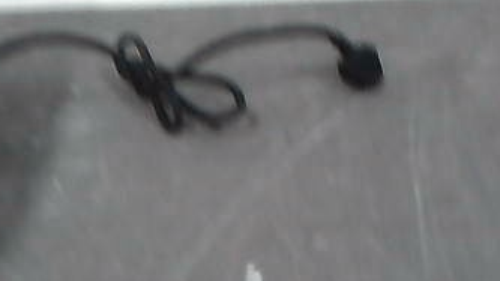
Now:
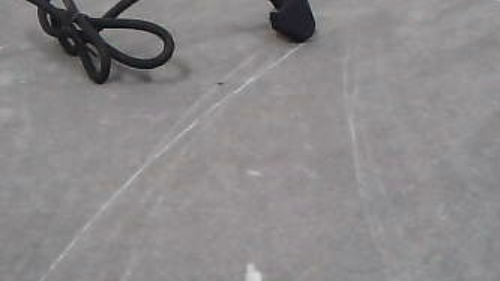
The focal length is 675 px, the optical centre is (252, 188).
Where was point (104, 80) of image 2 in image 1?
[176, 130]
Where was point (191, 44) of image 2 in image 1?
[260, 89]
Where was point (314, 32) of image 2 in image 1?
[381, 79]
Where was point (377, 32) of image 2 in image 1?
[444, 80]
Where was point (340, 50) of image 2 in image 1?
[406, 100]
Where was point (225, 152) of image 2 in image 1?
[293, 217]
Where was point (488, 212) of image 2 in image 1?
out of view
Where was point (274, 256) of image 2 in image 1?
out of view
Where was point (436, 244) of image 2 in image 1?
out of view
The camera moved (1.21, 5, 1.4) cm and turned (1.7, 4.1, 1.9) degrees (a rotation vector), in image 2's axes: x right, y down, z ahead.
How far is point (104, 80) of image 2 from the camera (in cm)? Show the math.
In image 1: (176, 130)
Lens distortion: small
With the camera's turn undone = (176, 130) rotated by (-1.7, -4.1, -1.9) degrees = (125, 153)
Disparity in y = 153 - 80 = 73 px
Pixels from centre = 153 - 188 = -35 px
Depth = (focal length × move down - pixels from centre × move ahead) / disparity = (675 × 5 - (-35) × 1.4) / 73 = (3375 - (-49)) / 73 = 3424 / 73 = 46.9 cm
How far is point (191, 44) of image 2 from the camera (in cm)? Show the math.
In image 1: (260, 89)
Lens distortion: small
With the camera's turn undone = (260, 89) rotated by (-1.7, -4.1, -1.9) degrees = (209, 110)
Disparity in y = 110 - 44 = 66 px
Pixels from centre = 110 - 188 = -78 px
Depth = (focal length × move down - pixels from centre × move ahead) / disparity = (675 × 5 - (-78) × 1.4) / 66 = (3375 - (-109.2)) / 66 = 3484.2 / 66 = 52.8 cm
